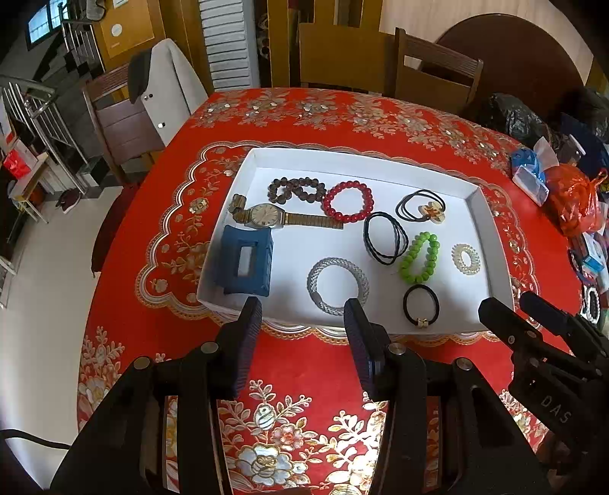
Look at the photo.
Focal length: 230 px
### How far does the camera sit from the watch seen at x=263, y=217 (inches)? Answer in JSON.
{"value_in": 10.1}

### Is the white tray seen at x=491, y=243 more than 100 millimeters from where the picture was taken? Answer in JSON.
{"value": true}

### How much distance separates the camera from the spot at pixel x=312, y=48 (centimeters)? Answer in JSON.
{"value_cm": 64.1}

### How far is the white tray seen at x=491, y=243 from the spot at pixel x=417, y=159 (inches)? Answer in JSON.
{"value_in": 7.2}

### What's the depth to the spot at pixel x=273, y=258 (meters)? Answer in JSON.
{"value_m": 0.242}

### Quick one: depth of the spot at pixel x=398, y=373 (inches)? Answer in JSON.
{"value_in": 2.6}

